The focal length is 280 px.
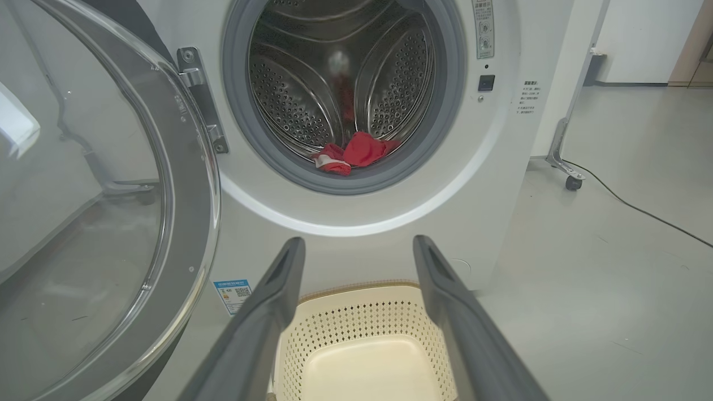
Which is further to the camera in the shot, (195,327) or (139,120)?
(195,327)

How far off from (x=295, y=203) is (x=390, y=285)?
0.212 m

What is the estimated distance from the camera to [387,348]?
51.1 cm

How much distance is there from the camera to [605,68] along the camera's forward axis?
242.6cm

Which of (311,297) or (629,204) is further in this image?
(629,204)

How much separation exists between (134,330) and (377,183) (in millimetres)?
336

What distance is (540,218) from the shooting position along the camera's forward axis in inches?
33.79

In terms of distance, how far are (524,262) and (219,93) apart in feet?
2.482

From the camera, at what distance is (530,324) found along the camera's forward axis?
1.811 ft

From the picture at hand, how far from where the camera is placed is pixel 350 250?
48.9cm

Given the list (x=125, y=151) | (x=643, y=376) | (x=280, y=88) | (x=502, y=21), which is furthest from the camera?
(x=280, y=88)

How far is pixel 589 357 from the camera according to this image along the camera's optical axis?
1.614ft

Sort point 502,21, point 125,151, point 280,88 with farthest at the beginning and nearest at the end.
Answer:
point 280,88, point 502,21, point 125,151

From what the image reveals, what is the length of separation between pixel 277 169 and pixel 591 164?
53.43 inches

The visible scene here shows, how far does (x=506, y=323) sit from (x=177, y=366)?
63.4 cm

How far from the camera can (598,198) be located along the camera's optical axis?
0.942m

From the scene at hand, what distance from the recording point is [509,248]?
74.3 centimetres

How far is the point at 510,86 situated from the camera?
0.367m

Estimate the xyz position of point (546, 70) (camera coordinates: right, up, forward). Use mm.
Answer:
(249, 170, 354)

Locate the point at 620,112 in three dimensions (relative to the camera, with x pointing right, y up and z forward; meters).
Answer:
(1.769, 0.588, 1.789)

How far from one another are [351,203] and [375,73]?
362mm

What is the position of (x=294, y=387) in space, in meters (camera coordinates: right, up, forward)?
(-0.099, -0.299, 0.439)

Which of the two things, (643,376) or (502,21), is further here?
(643,376)
